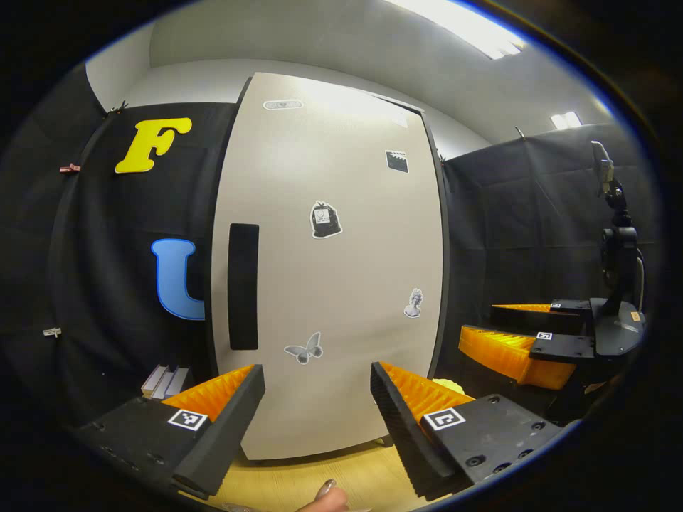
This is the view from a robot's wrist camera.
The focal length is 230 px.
The cabinet door near (333, 284) and the dark vertical handle near (242, 286) sit about 0.116 m from each other.
The depth of the cabinet door near (333, 284) is 0.296 m.
From where the picture was taken, the spot at (396, 395) is about 0.101 m away.
